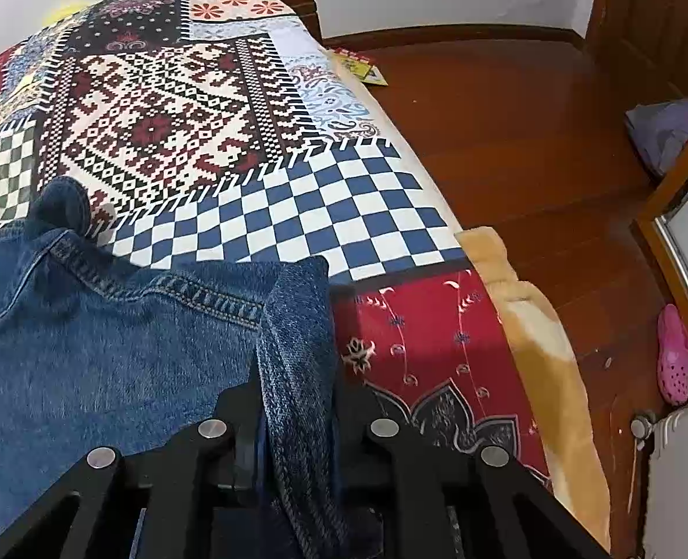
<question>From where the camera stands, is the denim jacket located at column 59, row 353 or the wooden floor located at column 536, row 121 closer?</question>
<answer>The nearer one is the denim jacket.</answer>
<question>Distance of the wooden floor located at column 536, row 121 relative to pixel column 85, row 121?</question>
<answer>They're about 1.21 meters apart.</answer>
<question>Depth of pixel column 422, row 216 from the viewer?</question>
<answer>Its depth is about 0.18 meters.</answer>
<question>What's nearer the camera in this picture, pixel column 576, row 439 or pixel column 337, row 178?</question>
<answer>Pixel column 576, row 439 is closer.</answer>
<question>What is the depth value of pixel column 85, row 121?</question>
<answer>0.23 meters, roughly.</answer>
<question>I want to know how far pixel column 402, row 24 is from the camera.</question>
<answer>I'd estimate 1.14 meters.</answer>
